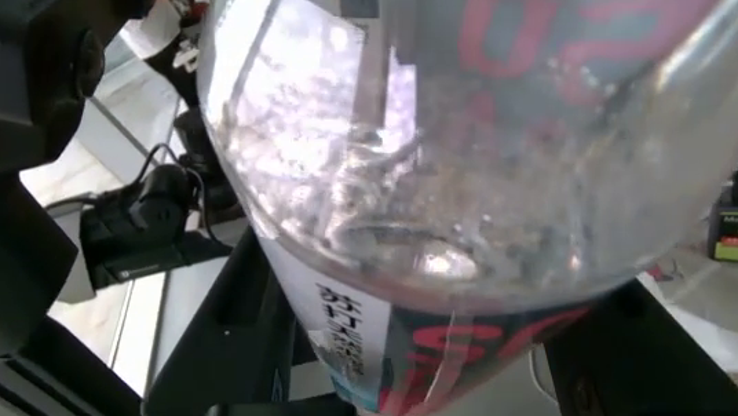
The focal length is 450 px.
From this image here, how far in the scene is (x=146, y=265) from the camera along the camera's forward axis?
60.5 centimetres

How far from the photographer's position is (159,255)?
1.988ft

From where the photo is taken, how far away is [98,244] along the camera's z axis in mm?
579

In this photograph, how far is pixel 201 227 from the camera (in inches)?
23.88

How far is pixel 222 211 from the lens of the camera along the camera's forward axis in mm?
599
